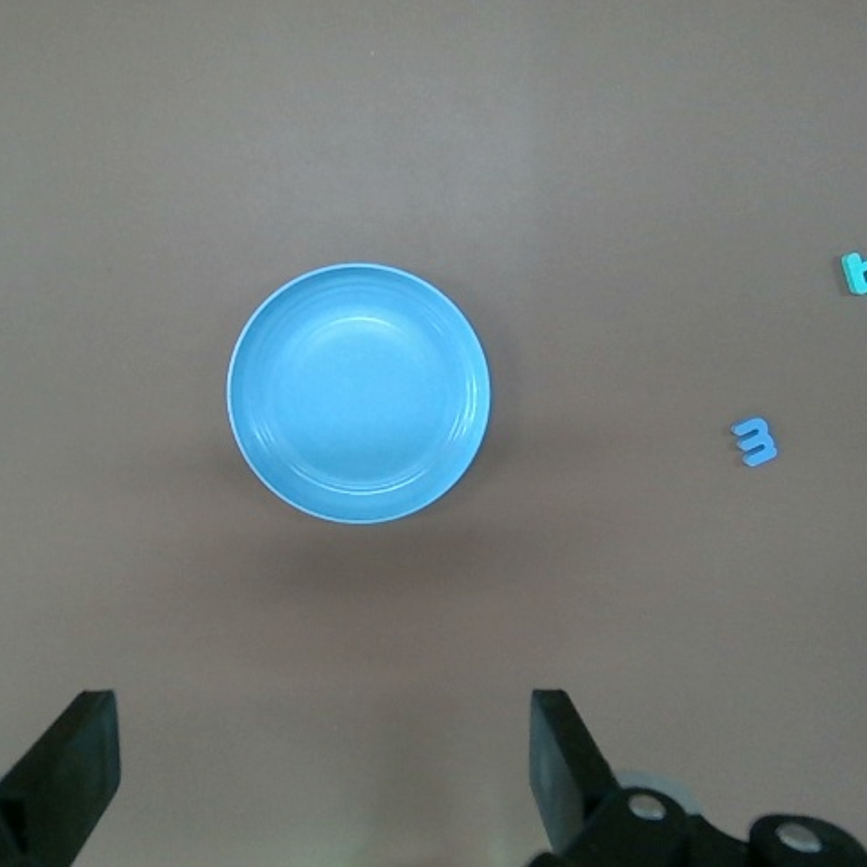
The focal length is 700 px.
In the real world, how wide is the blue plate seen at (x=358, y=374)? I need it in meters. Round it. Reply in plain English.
The blue plate seen at (x=358, y=374) is roughly 0.20 meters across.

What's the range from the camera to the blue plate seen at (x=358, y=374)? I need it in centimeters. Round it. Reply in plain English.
Measured from the camera, the blue plate seen at (x=358, y=374) is 54 centimeters away.

